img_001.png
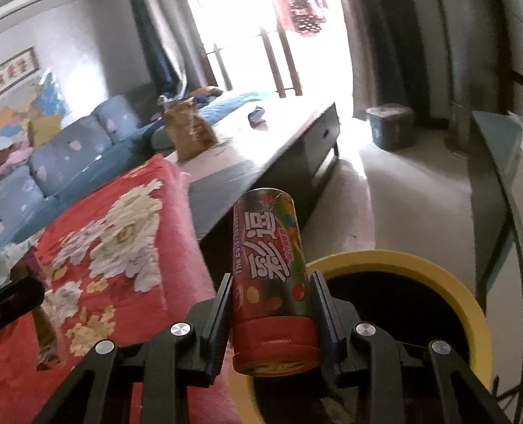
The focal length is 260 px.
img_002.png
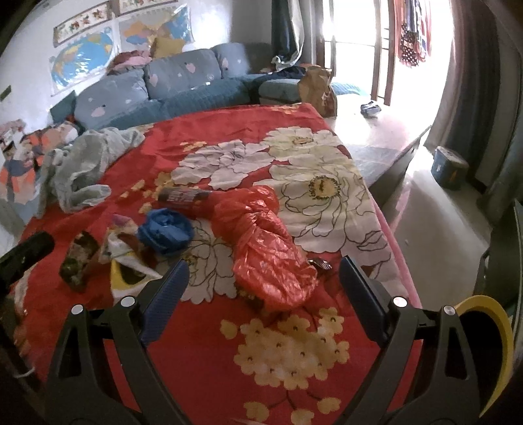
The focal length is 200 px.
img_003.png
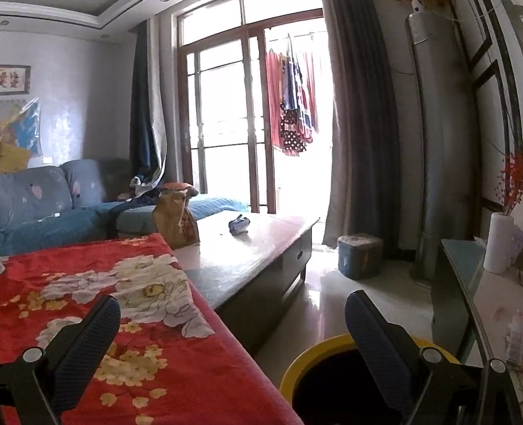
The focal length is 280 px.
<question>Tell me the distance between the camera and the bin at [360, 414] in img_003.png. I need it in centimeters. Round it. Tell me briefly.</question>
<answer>I'd estimate 37 cm.</answer>
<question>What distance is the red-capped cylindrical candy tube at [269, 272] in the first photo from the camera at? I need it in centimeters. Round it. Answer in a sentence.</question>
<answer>The red-capped cylindrical candy tube at [269, 272] in the first photo sits about 10 cm away.</answer>
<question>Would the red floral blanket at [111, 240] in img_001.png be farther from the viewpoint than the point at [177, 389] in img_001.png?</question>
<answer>Yes</answer>
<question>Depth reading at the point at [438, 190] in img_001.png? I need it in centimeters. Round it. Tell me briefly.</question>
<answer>Its depth is about 105 cm.</answer>
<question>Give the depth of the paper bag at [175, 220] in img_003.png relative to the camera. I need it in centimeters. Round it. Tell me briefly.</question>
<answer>Its depth is about 116 cm.</answer>
